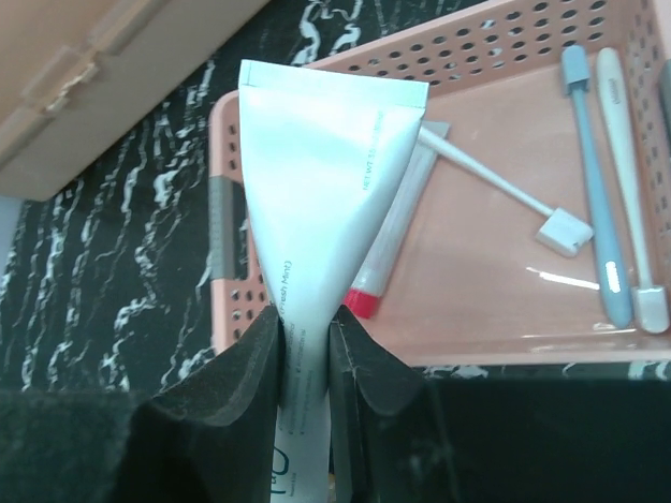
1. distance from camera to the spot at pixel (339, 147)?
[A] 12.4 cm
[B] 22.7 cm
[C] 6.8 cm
A
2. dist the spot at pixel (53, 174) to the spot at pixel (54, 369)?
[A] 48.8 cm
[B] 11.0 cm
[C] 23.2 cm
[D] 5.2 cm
C
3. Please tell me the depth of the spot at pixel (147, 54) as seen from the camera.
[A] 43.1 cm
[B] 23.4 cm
A
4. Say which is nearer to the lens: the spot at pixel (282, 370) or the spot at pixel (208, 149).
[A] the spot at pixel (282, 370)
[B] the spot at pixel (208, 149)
A
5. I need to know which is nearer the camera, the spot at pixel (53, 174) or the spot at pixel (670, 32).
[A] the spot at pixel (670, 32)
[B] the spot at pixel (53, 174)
A
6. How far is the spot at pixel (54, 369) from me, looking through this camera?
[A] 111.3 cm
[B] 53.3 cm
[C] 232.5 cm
B
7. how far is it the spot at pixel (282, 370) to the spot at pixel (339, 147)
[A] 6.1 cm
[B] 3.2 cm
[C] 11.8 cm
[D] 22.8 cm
A
